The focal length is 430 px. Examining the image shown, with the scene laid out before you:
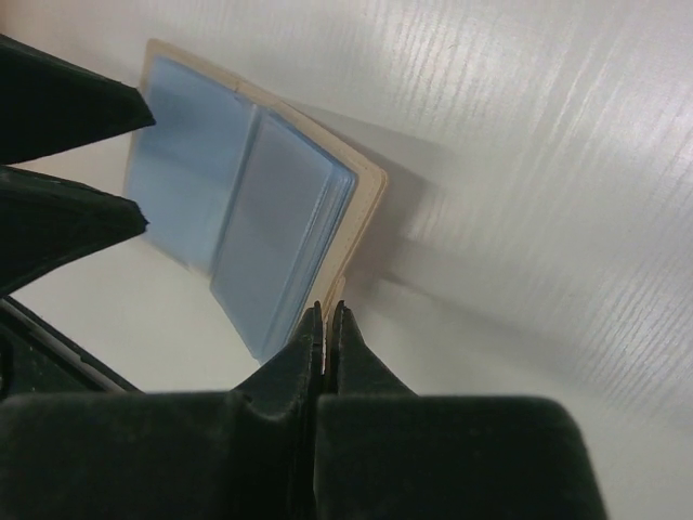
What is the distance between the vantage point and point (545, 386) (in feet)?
0.56

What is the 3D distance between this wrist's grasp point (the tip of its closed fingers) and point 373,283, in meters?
0.05

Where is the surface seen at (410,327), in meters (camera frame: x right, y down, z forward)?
(0.028, 0.029, 0.191)

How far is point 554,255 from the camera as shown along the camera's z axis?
0.16 metres

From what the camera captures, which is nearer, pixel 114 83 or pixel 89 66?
pixel 114 83

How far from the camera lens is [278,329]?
184mm

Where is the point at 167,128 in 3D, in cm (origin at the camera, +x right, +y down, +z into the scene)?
(-9.0, -6.6, 21.0)

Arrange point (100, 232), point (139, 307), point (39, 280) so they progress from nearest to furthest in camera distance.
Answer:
1. point (100, 232)
2. point (139, 307)
3. point (39, 280)

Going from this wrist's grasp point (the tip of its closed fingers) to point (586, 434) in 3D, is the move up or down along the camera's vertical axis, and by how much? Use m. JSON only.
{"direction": "down", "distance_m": 0.050}

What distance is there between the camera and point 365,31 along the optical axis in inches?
6.61

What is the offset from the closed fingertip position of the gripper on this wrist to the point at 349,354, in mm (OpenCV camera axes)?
(6, 2, -49)

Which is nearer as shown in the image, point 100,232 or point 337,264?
point 100,232

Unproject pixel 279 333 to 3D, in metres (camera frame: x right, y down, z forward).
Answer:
(-0.030, 0.031, 0.184)

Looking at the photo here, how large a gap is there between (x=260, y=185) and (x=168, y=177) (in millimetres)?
61

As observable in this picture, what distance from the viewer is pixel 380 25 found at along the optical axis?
165 mm

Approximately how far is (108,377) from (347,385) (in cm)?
28.7

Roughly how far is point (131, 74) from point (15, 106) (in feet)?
0.29

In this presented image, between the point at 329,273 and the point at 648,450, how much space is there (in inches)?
5.52

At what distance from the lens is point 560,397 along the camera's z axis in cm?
17.1

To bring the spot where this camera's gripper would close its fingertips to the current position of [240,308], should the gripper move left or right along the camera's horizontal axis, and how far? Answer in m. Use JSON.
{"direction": "left", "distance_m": 0.046}

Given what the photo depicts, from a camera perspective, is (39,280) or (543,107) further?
(39,280)

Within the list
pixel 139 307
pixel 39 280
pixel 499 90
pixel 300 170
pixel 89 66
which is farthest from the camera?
pixel 39 280

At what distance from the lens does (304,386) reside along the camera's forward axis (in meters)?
0.08

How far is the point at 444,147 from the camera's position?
0.17 metres

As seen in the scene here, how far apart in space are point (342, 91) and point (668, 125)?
11.7 centimetres

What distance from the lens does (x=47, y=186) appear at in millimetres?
115

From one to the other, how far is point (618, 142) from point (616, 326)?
0.217 feet
